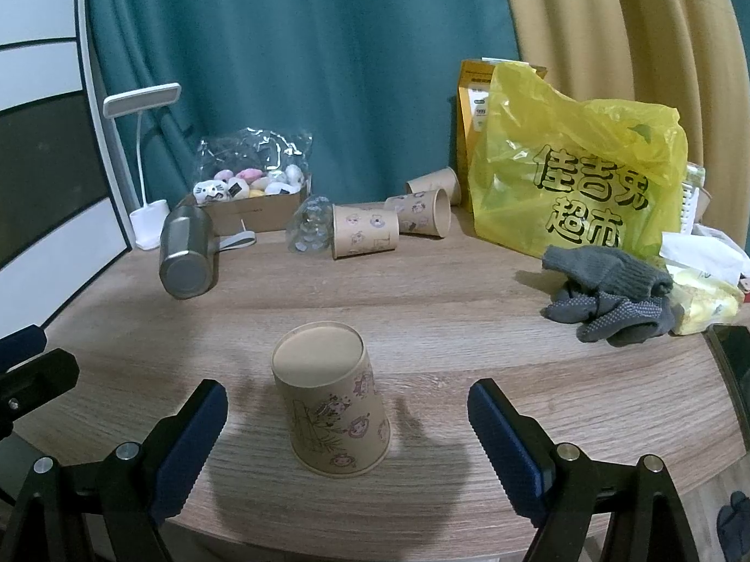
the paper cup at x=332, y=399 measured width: 2.0 in
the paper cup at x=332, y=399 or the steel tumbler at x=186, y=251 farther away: the steel tumbler
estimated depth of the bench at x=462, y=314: 12.4 in
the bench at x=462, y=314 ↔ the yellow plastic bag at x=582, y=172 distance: 9.7 in
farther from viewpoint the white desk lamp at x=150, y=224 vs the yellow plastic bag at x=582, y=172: the white desk lamp
